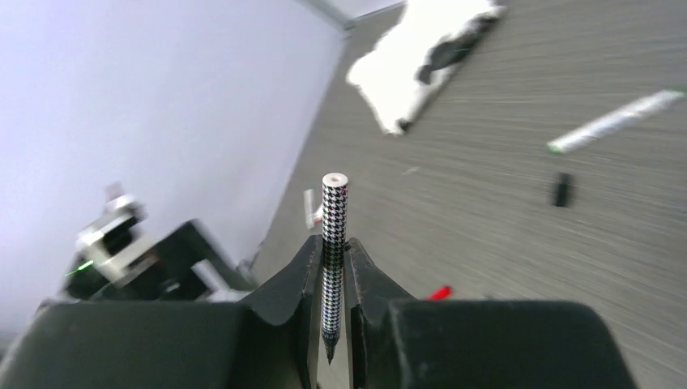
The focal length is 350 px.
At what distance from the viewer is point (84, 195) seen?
0.774 m

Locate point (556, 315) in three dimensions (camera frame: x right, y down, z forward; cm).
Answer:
(2.1, 1.1, 3.4)

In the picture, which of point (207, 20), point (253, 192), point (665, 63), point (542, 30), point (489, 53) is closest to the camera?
point (665, 63)

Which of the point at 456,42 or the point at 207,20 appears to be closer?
the point at 456,42

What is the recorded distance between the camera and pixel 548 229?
1.151 ft

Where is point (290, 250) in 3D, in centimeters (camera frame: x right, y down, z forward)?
(-10.6, 11.3, 76.4)

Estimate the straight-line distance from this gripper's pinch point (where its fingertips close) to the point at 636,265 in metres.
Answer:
0.285

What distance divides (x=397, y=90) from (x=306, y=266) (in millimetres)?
542

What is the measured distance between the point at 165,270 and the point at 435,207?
0.351m

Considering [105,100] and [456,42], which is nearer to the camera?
[456,42]

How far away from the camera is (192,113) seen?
2.759 ft

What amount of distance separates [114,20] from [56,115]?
232 millimetres

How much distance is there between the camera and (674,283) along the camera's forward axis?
0.265 metres

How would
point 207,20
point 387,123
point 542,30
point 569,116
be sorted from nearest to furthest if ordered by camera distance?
point 569,116 → point 542,30 → point 387,123 → point 207,20

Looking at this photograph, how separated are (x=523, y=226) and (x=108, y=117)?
830 mm

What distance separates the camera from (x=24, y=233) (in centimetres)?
73.8

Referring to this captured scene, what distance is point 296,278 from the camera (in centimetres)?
9.4

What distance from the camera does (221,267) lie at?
410 millimetres

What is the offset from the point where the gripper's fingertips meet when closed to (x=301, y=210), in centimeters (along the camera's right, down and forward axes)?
(-8.0, 0.7, 63.0)

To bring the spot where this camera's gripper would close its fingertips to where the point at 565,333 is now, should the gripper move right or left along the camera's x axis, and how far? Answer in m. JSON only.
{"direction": "right", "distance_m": 0.024}

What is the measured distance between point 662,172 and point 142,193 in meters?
0.915

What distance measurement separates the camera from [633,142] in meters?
0.314

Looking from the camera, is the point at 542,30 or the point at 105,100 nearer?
the point at 542,30

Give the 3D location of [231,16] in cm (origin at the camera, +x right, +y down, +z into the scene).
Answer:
(-25.8, -43.5, 83.1)

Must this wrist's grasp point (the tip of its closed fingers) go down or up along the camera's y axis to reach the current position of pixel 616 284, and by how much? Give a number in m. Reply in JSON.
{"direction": "down", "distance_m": 0.054}

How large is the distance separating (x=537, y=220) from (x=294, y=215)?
0.539 metres

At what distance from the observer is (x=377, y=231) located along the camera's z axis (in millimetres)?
557
